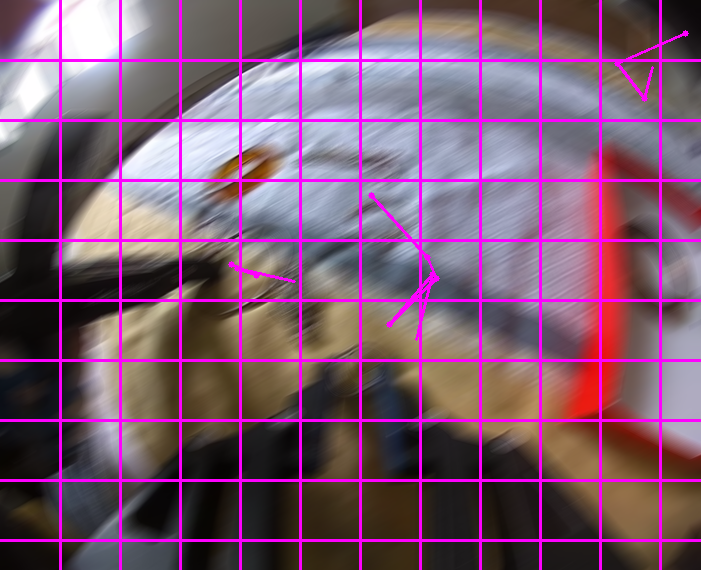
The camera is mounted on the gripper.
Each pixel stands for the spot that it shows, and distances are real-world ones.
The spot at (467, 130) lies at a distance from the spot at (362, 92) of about 20.3 centimetres.
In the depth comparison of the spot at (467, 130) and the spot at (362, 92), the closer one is the spot at (467, 130).
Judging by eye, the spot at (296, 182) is 20.5 centimetres from the camera.
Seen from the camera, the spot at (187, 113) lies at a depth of 55.7 centimetres.
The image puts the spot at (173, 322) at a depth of 16.1 centimetres.
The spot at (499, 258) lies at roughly 13.8 centimetres from the camera.
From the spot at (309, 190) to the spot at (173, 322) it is 14.3 centimetres.
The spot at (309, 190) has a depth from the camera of 19.6 centimetres.
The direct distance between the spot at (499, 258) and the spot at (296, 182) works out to 16.4 centimetres.
